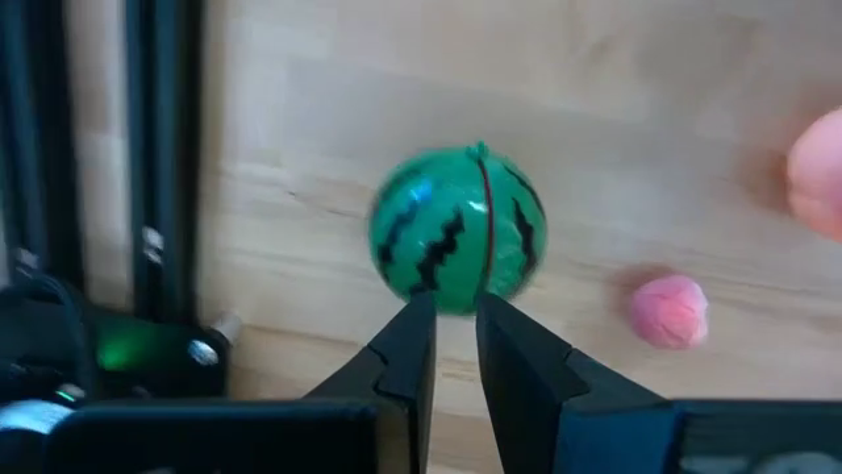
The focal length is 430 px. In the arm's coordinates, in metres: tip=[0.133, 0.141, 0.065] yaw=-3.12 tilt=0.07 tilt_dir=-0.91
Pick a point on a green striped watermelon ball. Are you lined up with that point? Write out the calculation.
Green striped watermelon ball: pixel (459, 229)
Going straight down, the gripper lands at: (460, 276)
Gap right in the picture ≈ -0.001 m
Gap up in the picture ≈ 0.015 m
Picture right, in the arm's axes = (cos(yaw), sin(yaw)) = (cos(-3.12), sin(-3.12)) = (-1.000, -0.022)
Picture up, in the arm's axes = (-sin(yaw), cos(yaw)) = (0.022, -1.000)
Move = gap right × picture right + gap up × picture up = -0.001 × (-1.000, -0.022) + 0.015 × (0.022, -1.000) = (0.001, -0.015) m
Goal = tip + move = (0.133, 0.141) + (0.001, -0.015) = (0.134, 0.126) m
Length of the move = √(0.001² + (-0.015)²) = 0.015 m
Lined up (within 0.02 m)? 0.015 < 0.02, so yes
